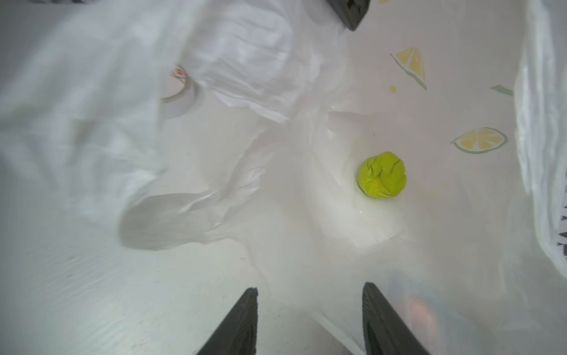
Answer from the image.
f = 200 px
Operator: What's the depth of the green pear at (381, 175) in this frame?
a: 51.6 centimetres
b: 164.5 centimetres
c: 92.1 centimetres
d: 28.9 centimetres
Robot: d
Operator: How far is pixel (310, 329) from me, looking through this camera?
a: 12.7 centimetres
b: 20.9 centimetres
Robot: b
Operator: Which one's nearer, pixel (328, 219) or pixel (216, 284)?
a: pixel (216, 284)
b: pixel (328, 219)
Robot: a
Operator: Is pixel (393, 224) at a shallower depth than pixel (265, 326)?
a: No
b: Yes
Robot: a
